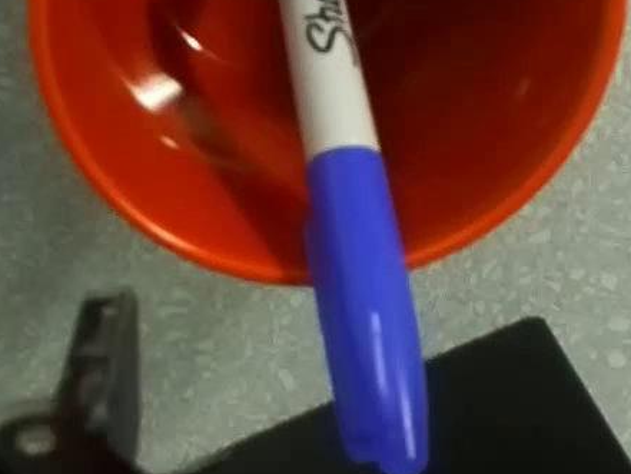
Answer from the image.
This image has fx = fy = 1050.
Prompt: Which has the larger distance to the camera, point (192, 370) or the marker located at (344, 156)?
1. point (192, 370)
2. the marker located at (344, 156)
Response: 1.

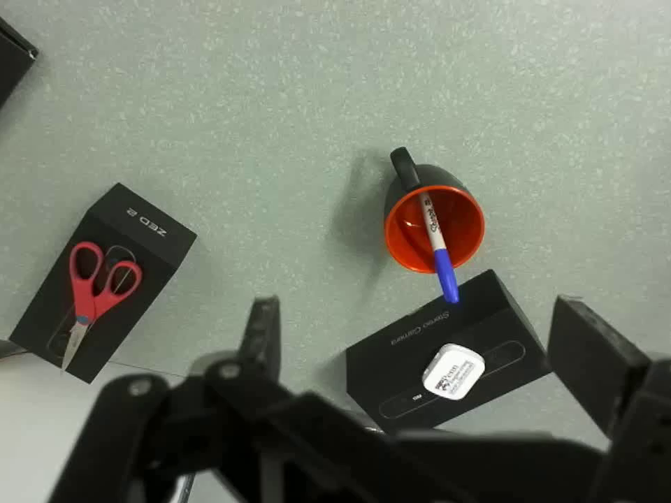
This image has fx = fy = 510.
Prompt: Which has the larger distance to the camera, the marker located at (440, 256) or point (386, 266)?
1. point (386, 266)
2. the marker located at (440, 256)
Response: 1.

